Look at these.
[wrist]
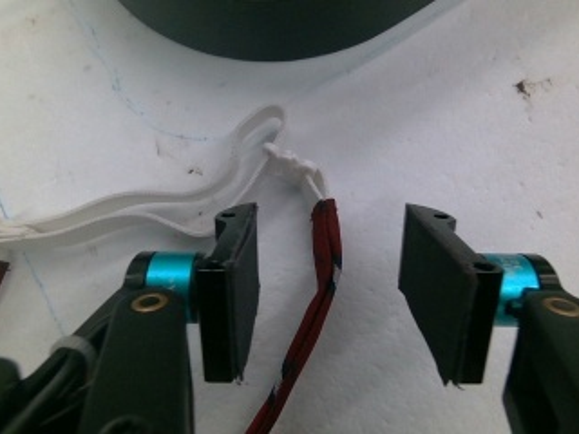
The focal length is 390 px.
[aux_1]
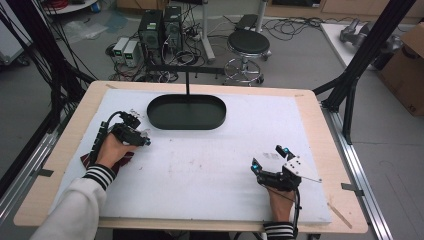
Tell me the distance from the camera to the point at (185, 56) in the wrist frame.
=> About 14.2 cm.
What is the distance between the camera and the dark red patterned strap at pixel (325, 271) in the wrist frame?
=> About 12.3 cm.
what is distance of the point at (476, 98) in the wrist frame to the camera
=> About 13.5 cm.
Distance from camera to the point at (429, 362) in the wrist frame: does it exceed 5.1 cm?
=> Yes.
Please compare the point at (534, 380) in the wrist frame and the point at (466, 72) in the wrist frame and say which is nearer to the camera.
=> The point at (534, 380) in the wrist frame.
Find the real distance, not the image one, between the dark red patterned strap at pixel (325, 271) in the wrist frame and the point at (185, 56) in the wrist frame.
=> About 9.1 cm.
